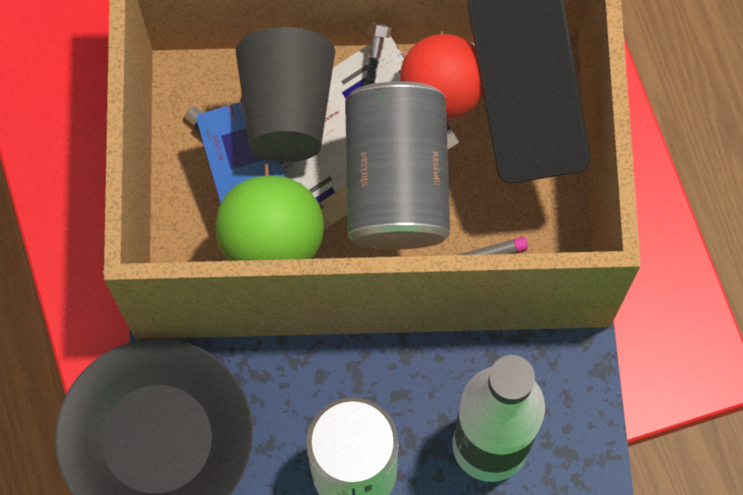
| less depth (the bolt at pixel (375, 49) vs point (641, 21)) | bolt at pixel (375, 49) |
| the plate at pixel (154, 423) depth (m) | 1.40 |
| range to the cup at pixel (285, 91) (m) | 1.32 |
